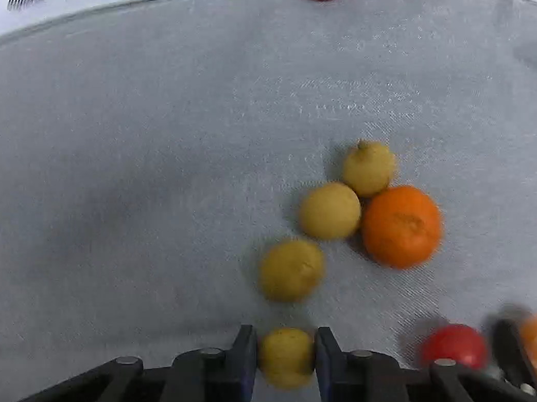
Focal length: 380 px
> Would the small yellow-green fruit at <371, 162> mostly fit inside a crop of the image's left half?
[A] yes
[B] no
[B] no
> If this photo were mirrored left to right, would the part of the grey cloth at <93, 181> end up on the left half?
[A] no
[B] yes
[A] no
